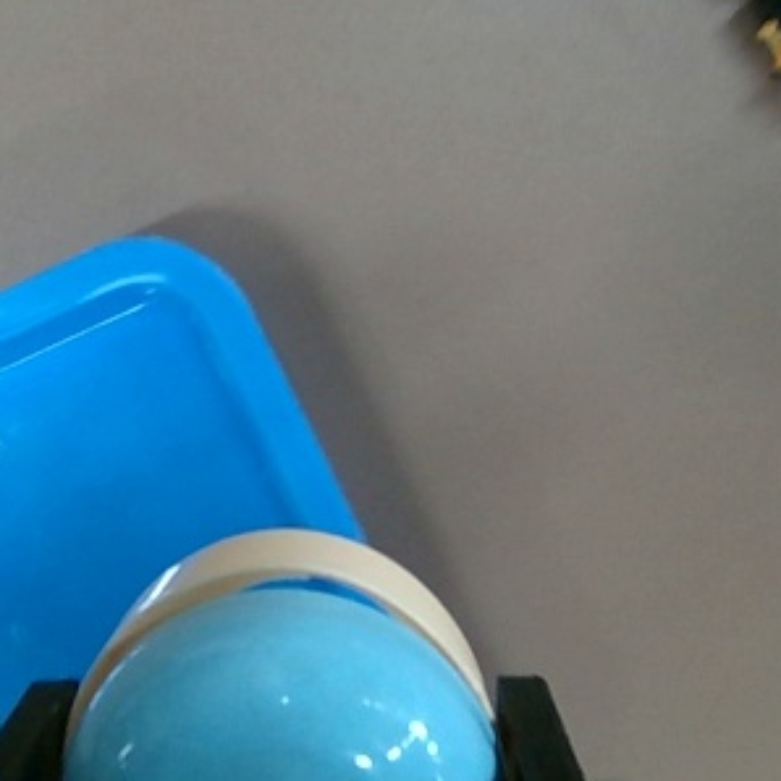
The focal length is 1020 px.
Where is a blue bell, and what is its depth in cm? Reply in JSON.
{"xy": [281, 769], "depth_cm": 11.6}
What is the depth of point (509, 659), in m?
0.372
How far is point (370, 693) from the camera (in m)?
0.121
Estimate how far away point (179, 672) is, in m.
0.123
